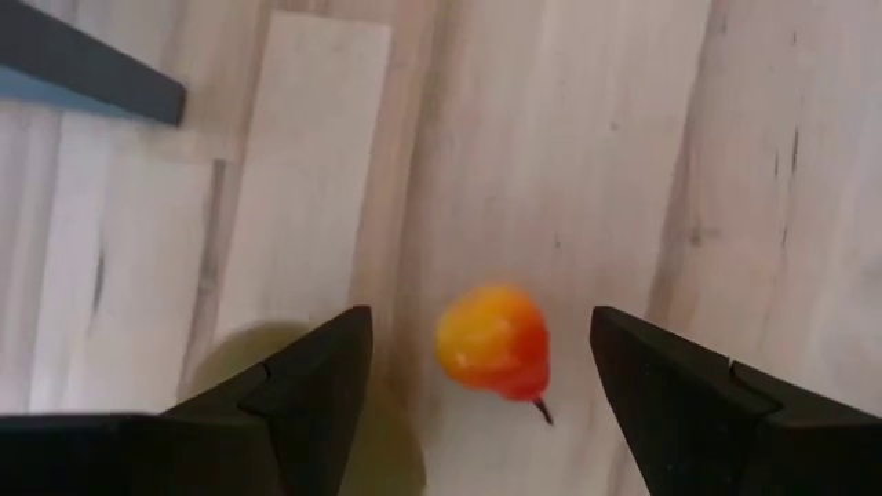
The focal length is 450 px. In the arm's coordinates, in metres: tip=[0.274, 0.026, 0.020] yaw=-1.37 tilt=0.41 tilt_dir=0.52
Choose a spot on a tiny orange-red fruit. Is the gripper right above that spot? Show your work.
Tiny orange-red fruit: pixel (494, 342)
Where the gripper would land: (486, 328)
Gap right in the image ≈ 0.002 m
Gap up in the image ≈ -0.004 m
Image right, in the arm's axes = (cos(yaw), sin(yaw)) = (cos(-1.37), sin(-1.37)) = (0.199, -0.980)
Image up, in the arm's axes = (-sin(yaw), cos(yaw)) = (0.980, 0.199)
Move = gap right · image right + gap up · image up = 0.002 · (0.199, -0.980) + (-0.004) · (0.980, 0.199) = (-0.004, -0.003) m
New position = tip + move = (0.274, 0.026) + (-0.004, -0.003) = (0.270, 0.023) m
Distance to move = √((-0.004)² + (-0.003)²) = 0.005 m
Lined up (within 0.02 m)? 0.005 < 0.02, so yes
